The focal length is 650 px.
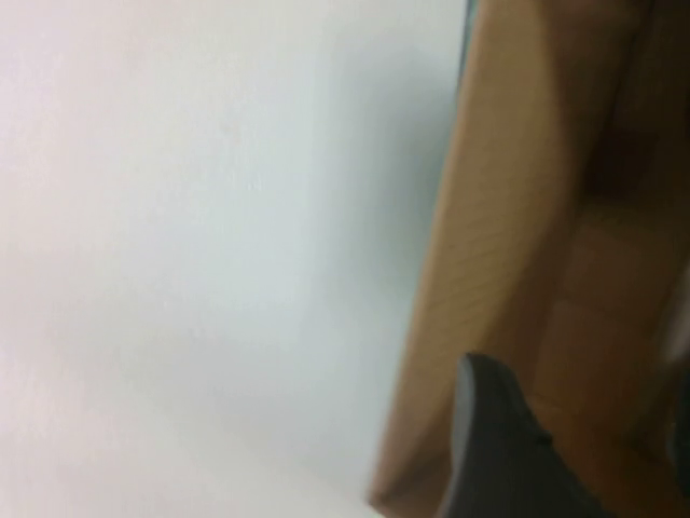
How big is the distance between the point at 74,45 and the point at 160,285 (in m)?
0.109

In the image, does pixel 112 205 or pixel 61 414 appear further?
pixel 61 414

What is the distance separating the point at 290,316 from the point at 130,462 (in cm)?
12.5

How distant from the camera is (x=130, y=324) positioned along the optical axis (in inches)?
12.58

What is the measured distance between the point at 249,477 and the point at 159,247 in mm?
132

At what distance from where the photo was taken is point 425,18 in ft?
0.853

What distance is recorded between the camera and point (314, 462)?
0.352 meters

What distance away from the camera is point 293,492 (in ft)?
1.161

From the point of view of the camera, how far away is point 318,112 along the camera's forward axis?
277mm

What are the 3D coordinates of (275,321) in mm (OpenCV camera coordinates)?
(-32, 23, 313)

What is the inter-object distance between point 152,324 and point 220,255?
0.052 m

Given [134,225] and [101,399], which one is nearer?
[134,225]

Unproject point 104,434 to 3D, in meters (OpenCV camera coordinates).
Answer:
(-0.125, 0.085, 0.347)

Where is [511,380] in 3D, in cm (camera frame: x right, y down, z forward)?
(2.5, 1.6, 9.8)

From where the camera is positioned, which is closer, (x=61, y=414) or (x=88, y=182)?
(x=88, y=182)

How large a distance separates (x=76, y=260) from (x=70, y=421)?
94mm

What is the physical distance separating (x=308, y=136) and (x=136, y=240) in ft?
0.307

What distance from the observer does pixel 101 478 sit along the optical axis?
1.174ft

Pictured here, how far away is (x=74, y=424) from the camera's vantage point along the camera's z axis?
34.7cm

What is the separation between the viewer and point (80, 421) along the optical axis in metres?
0.346

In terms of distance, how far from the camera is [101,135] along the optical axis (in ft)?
0.931
